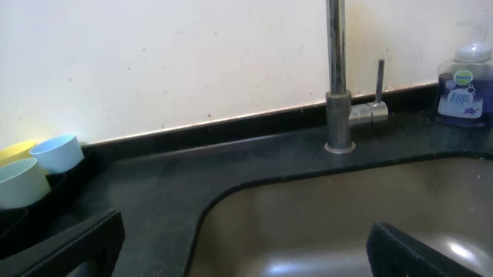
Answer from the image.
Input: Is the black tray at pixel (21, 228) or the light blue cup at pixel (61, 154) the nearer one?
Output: The black tray is nearer the lens.
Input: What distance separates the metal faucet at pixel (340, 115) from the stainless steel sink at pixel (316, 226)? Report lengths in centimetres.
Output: Around 18.3 centimeters, point to point.
